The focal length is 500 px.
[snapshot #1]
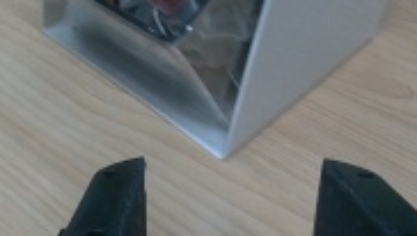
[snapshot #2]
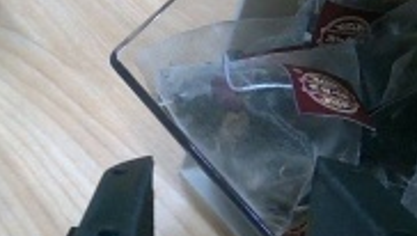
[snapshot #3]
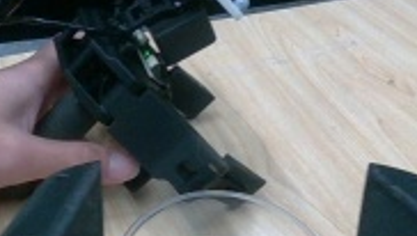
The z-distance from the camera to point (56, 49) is 254 mm.
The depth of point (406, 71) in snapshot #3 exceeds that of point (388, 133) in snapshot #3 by 74 mm.
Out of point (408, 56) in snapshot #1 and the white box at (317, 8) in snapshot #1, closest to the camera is the white box at (317, 8) in snapshot #1.
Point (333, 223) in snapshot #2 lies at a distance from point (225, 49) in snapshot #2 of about 74 mm.
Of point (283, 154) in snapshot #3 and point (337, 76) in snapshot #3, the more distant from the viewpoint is point (337, 76) in snapshot #3.
